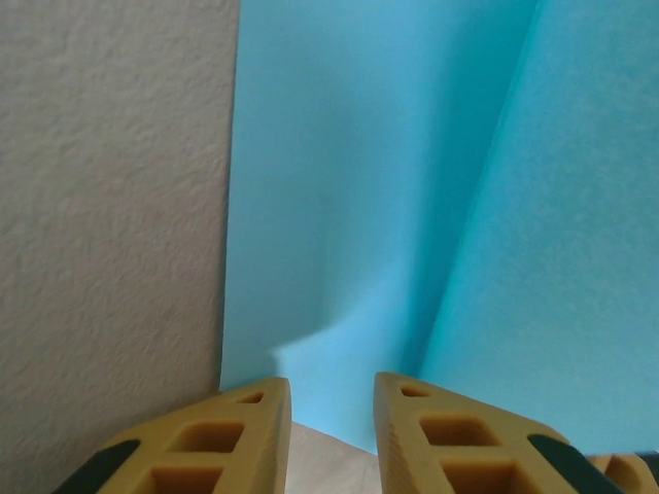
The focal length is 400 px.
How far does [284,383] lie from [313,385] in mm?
22

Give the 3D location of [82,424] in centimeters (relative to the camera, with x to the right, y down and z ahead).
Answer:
(-4.1, 3.0, 6.7)

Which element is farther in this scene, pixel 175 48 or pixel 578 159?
pixel 578 159

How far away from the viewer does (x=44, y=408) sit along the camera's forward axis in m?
0.061

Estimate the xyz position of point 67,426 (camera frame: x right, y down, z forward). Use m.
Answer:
(-0.042, 0.030, 0.065)

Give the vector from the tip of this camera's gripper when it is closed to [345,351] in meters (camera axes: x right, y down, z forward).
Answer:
(0.005, -0.006, 0.012)

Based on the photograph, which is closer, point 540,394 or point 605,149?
point 605,149

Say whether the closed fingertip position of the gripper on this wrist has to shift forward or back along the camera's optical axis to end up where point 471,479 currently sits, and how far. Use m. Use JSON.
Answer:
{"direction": "back", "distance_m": 0.035}

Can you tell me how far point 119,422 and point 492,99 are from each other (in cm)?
9.8

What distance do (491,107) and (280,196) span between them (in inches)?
1.98

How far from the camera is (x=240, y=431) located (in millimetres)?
71

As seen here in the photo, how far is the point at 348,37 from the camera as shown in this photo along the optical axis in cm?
7.0

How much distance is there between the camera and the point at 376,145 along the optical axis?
0.083 metres

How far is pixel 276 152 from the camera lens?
0.071 metres

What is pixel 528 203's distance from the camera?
8.1 centimetres

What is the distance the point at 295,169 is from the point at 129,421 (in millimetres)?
56

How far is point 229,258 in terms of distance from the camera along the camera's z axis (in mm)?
74

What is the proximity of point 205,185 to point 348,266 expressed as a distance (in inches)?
1.56

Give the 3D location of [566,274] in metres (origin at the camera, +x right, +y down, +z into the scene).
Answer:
(0.048, 0.006, 0.079)

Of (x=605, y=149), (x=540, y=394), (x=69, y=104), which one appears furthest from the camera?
(x=540, y=394)

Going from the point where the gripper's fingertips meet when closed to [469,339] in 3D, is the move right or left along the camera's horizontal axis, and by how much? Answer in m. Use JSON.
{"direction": "right", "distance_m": 0.033}

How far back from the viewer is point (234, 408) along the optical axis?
74 millimetres

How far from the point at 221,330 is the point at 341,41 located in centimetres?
5.9

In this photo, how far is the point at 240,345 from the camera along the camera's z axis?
0.278 feet

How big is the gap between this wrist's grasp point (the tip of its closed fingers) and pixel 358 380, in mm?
22

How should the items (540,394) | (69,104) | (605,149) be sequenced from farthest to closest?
(540,394) → (605,149) → (69,104)

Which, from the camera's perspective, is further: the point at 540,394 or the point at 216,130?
the point at 540,394
